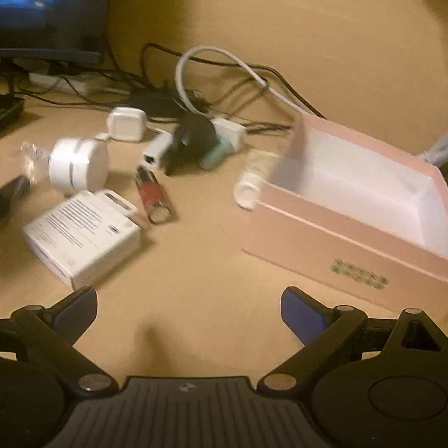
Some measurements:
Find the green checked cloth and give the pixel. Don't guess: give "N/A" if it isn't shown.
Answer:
N/A
Locate a small white square charger with one point. Don't guess: give "N/A" if it isn't shown.
Answer:
(126, 124)
Find a flat white carton. Give the pixel, then the depth in mm. Don't guess: give "N/A" if it isn't shown.
Answer:
(82, 238), 221 mm
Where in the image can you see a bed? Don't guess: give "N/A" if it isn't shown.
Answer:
N/A
